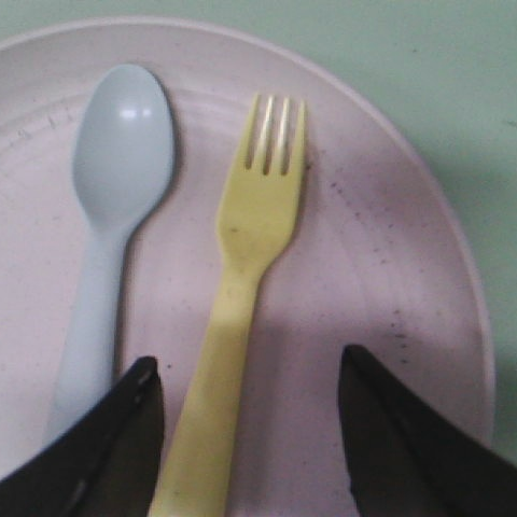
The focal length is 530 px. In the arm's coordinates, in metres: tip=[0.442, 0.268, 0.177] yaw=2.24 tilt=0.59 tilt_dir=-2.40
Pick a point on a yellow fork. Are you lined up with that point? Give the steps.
Yellow fork: pixel (260, 204)
Where the gripper would land: (267, 385)
Error right in the picture ≈ 0.000 m
Error up in the picture ≈ 0.058 m
Picture right, in the arm's axes = (cos(yaw), sin(yaw)) = (cos(2.24), sin(2.24)) = (-0.620, 0.784)
Picture up, in the arm's axes = (-sin(yaw), cos(yaw)) = (-0.784, -0.620)
Move = error right × picture right + error up × picture up = 0.000 × (-0.620, 0.784) + 0.058 × (-0.784, -0.620) = (-0.045, -0.036) m
Goal = tip + move = (0.442, 0.268) + (-0.045, -0.036) = (0.397, 0.232) m
Length of the move = √((-0.045)² + (-0.036)²) = 0.058 m
Lined up (within 0.02 m)? 0.058 ≥ 0.02, so no
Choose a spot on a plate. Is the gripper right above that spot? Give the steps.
Plate: pixel (376, 271)
Where the gripper would land: (267, 385)
Error right in the picture ≈ 0.037 m
Error up in the picture ≈ 0.036 m
Picture right, in the arm's axes = (cos(yaw), sin(yaw)) = (cos(2.24), sin(2.24)) = (-0.620, 0.784)
Picture up, in the arm's axes = (-sin(yaw), cos(yaw)) = (-0.784, -0.620)
Move = error right × picture right + error up × picture up = 0.037 × (-0.620, 0.784) + 0.036 × (-0.784, -0.620) = (-0.051, 0.007) m
Goal = tip + move = (0.442, 0.268) + (-0.051, 0.007) = (0.391, 0.275) m
Length of the move = √((-0.051)² + 0.007²) = 0.051 m
Lined up (within 0.02 m)? 0.051 ≥ 0.02, so no
